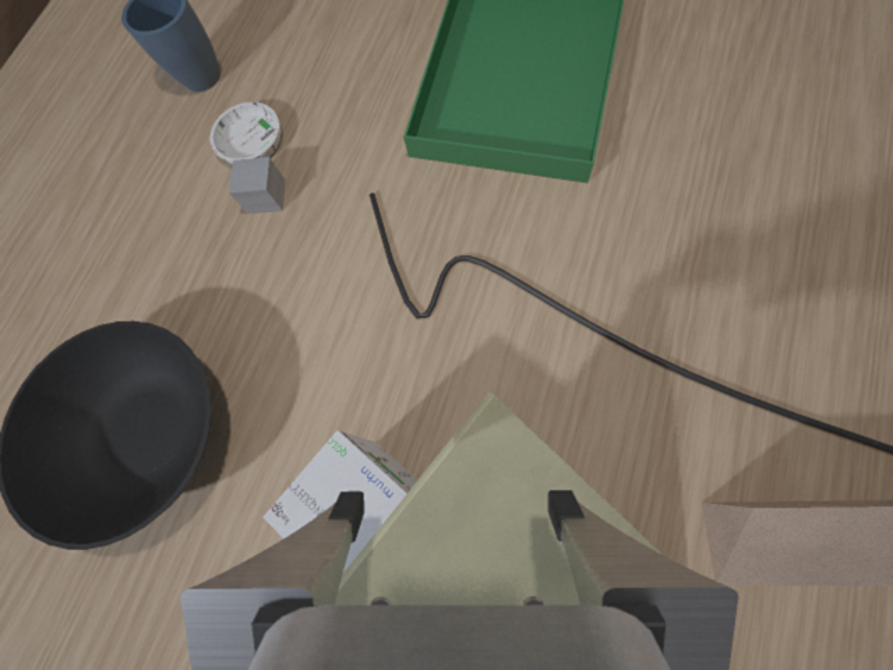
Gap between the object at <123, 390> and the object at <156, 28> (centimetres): 22.3
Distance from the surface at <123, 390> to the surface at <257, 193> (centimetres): 17.2
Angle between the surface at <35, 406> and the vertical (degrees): 28
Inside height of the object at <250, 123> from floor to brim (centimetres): 0.9
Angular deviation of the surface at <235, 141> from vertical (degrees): 90
